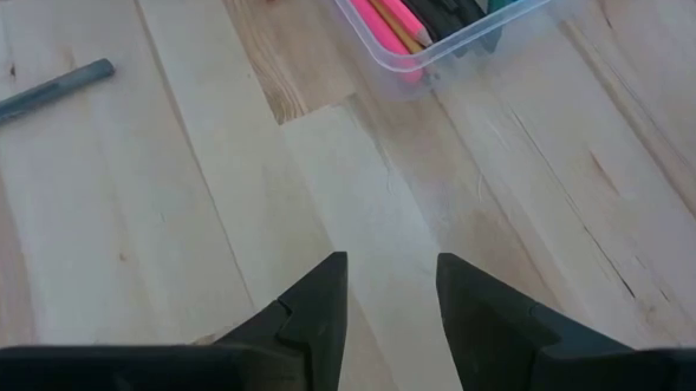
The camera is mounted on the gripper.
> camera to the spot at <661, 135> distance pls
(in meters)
About 0.182m
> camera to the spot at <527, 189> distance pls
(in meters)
About 0.180m
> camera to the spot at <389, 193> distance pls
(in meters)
About 0.184m
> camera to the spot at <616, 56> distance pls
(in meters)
About 0.195m
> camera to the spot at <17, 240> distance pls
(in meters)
About 0.190m
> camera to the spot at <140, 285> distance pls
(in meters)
About 0.180m
